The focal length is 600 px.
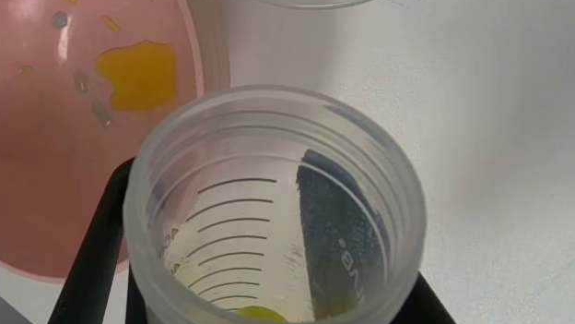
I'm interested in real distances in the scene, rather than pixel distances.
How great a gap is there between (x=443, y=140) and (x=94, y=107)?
5.97 inches

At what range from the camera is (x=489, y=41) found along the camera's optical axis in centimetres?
22.5

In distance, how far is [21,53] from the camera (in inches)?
10.29

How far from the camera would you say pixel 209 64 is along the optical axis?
7.21 inches

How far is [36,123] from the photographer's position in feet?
0.878

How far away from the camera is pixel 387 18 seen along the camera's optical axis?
9.21 inches

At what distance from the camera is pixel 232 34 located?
0.837ft

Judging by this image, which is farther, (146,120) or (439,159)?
(146,120)

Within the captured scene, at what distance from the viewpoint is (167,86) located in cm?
25.7

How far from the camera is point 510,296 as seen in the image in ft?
0.797

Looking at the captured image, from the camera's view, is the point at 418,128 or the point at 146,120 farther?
the point at 146,120

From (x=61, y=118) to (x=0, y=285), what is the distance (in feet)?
0.438

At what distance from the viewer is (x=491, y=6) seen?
0.222 meters

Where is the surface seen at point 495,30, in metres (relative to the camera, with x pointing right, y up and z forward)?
(0.070, 0.045, 0.223)

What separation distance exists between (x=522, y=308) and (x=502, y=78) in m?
0.088

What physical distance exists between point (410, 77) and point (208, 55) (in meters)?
0.088

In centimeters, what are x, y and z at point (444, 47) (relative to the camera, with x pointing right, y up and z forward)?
(5.5, 4.1, 23.0)

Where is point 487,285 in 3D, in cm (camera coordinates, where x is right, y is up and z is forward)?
(7.6, -4.8, 24.5)

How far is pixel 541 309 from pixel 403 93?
0.096 metres
